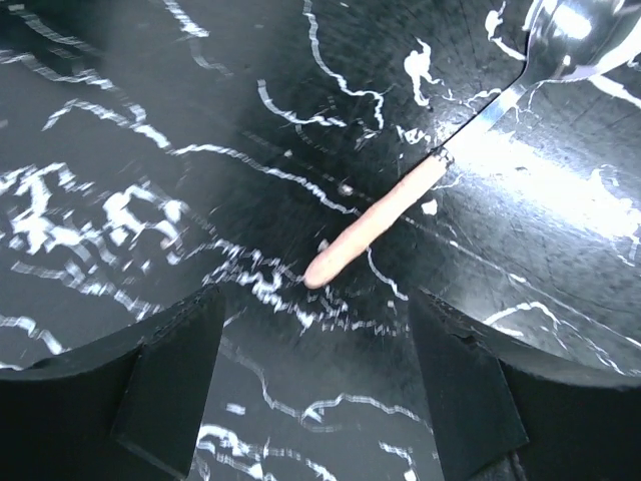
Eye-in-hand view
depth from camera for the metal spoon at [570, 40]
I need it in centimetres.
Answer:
14
